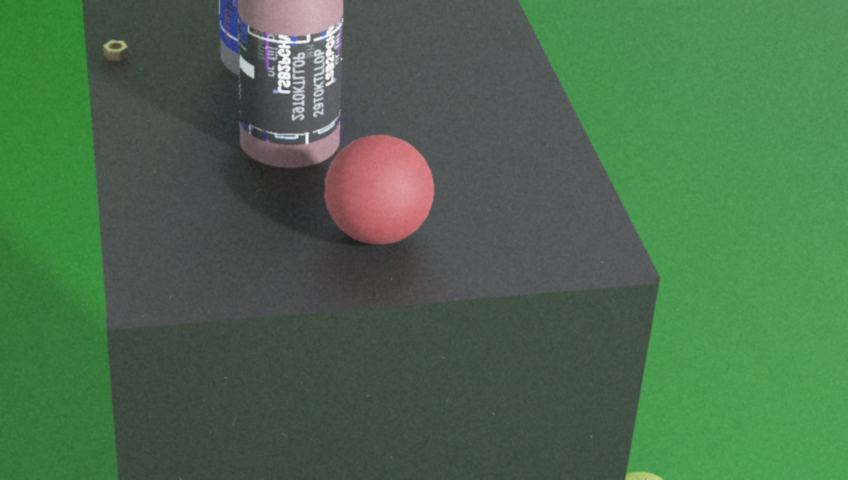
If you measured straight from the nut at <115, 50> to the ball at <379, 189> with a ruler, what would you get?
=> 0.254 meters
Say the depth of the nut at <115, 50>.
=> 1.000 meters
what is distance of the spot at pixel <206, 320> to the camera
=> 0.807 meters
